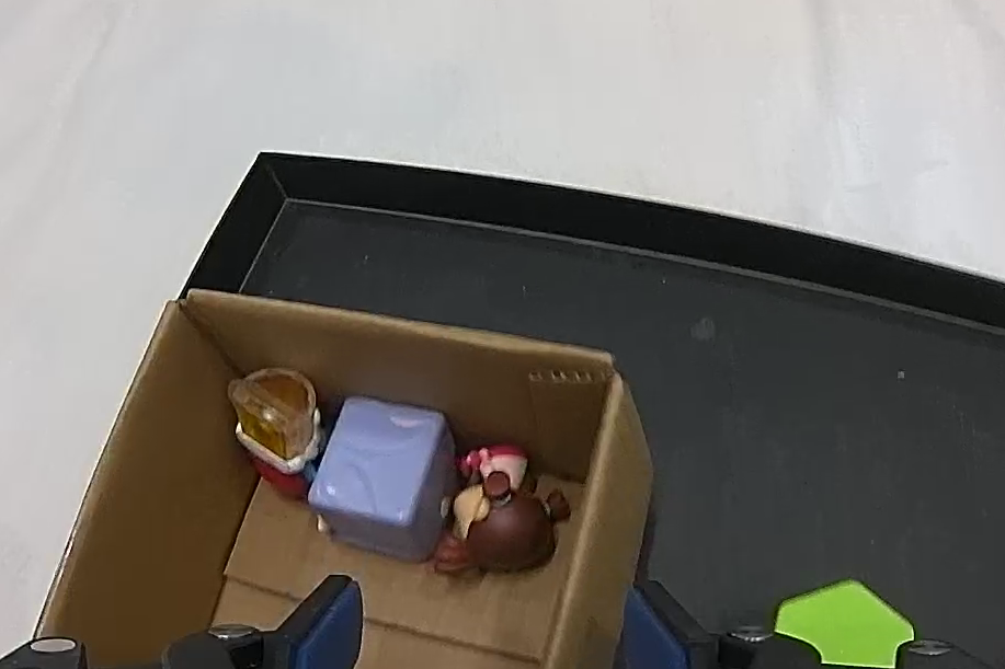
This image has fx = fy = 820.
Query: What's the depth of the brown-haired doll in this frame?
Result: 11.1 in
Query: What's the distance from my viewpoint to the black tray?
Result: 12.6 in
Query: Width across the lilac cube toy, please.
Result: 1.9 in
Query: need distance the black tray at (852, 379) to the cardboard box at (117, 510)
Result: 11.3 in
